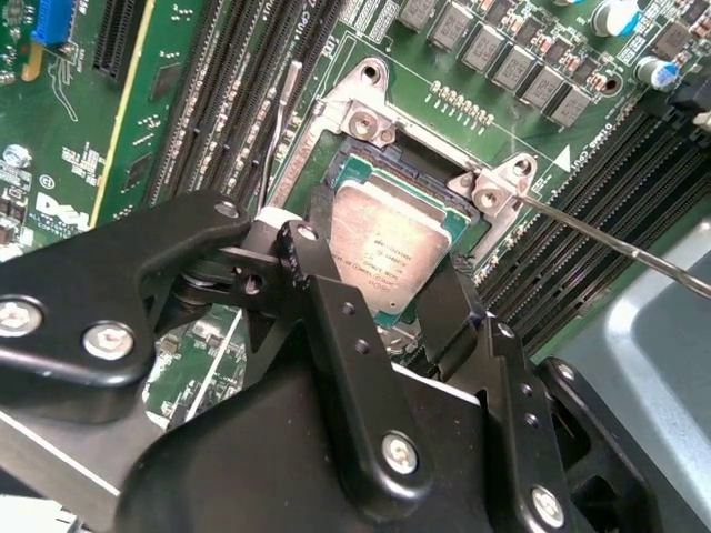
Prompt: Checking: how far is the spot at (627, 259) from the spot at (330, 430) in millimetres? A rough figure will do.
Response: 136 millimeters.

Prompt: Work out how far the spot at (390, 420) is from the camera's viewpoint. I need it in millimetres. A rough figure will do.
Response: 67 millimeters.

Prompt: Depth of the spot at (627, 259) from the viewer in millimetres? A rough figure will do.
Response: 155 millimeters.

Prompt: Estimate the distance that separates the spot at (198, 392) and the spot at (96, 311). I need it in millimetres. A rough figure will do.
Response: 156 millimeters.

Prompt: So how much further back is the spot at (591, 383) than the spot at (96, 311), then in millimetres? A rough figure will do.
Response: 94 millimeters.

